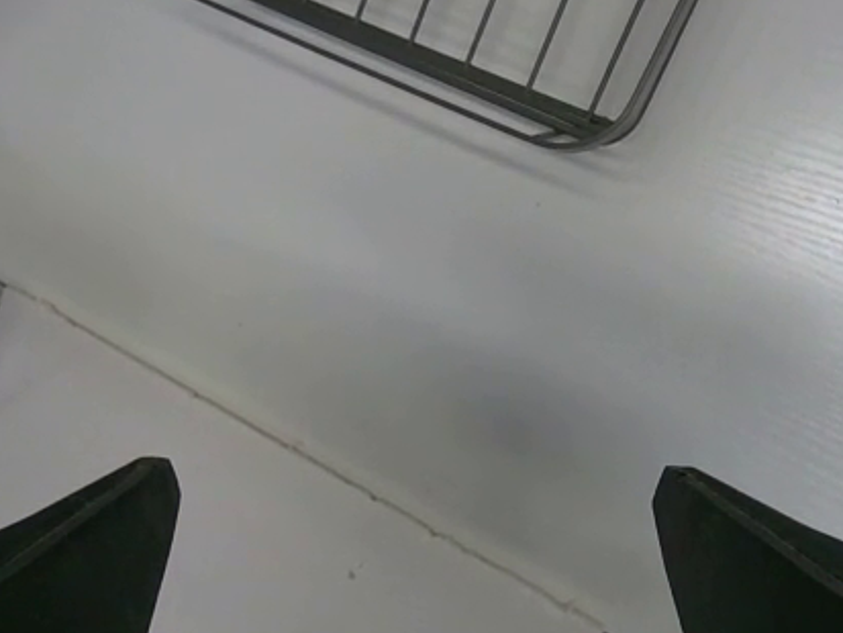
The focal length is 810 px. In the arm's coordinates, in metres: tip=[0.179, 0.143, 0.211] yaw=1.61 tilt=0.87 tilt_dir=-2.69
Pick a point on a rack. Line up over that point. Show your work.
Rack: at (454, 70)
Where the gripper would land: (631, 374)
Error right in the picture ≈ -0.079 m
Error up in the picture ≈ 0.136 m
Picture right, in the arm's axes = (cos(yaw), sin(yaw)) = (cos(1.61), sin(1.61)) = (-0.039, 0.999)
Picture up, in the arm's axes = (-sin(yaw), cos(yaw)) = (-0.999, -0.039)
Move = error right × picture right + error up × picture up = -0.079 × (-0.039, 0.999) + 0.136 × (-0.999, -0.039) = (-0.133, -0.084) m
New position = tip + move = (0.179, 0.143) + (-0.133, -0.084) = (0.046, 0.059) m
Distance to move = √((-0.133)² + (-0.084)²) = 0.157 m
Lined up before moving (within 0.02 m)? 0.157 ≥ 0.02, so no
